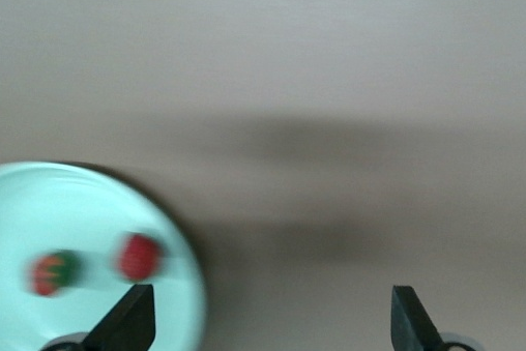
what's the forward distance to the mint-green plate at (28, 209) from the fingertips along the approach axis
Roughly is fine. Reply in plain English. Roughly 5 inches.
For the mint-green plate, what's the left/right correction for the gripper? Roughly is fine. Reply in plain English. Should be 8 inches left.
